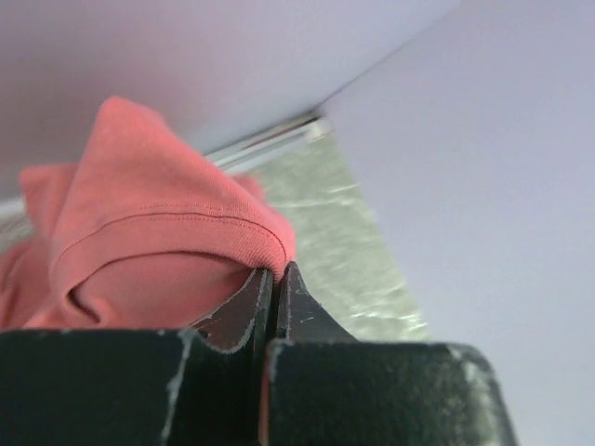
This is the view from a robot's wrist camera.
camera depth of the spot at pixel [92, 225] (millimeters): 142
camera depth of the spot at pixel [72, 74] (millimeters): 209
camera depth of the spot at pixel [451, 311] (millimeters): 719
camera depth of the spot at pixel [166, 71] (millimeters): 259
